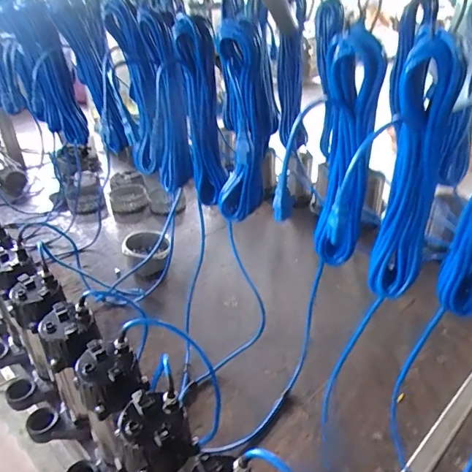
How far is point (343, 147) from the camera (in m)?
0.577
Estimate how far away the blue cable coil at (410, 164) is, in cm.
53.3
